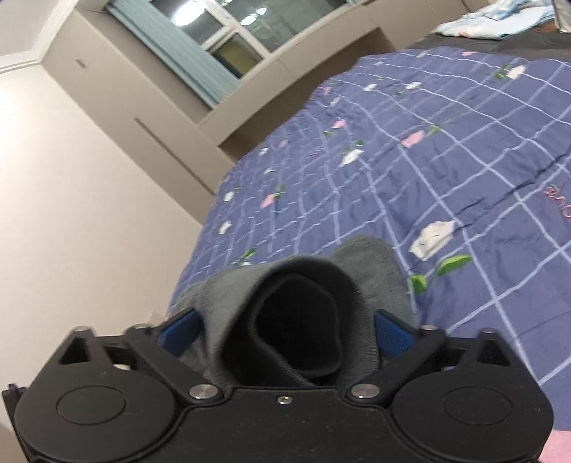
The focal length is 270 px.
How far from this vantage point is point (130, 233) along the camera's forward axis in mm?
1437

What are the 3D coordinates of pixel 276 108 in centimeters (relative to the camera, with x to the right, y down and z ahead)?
(-6.3, -84.3, 175.2)

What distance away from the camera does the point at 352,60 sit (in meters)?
1.528

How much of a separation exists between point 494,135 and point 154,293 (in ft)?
5.074

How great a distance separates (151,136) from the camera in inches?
66.23

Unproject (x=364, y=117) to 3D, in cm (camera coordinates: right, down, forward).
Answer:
(17.7, -25.8, 56.8)

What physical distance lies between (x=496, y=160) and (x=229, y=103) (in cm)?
166.9

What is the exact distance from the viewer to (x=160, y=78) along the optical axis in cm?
162.6

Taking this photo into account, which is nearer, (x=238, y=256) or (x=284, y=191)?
(x=238, y=256)

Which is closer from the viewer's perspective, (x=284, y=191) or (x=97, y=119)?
(x=284, y=191)

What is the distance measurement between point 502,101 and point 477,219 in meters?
0.231

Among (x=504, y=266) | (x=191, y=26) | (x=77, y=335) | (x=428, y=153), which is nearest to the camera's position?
(x=77, y=335)

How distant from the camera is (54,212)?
41.04 inches

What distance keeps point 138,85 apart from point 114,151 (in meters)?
0.504

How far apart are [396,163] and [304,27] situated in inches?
89.83

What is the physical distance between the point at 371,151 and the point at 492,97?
229 mm

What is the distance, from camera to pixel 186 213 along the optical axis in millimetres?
1987

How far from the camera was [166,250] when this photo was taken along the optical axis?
1.621m

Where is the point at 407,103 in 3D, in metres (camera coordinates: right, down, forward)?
(0.234, -0.251, 0.457)

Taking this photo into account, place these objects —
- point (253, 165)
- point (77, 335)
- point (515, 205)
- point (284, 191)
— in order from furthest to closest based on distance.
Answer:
point (253, 165) → point (284, 191) → point (515, 205) → point (77, 335)

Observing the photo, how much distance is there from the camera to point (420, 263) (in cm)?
22.3

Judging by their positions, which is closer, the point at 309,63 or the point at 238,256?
the point at 238,256

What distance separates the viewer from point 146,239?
1.532m
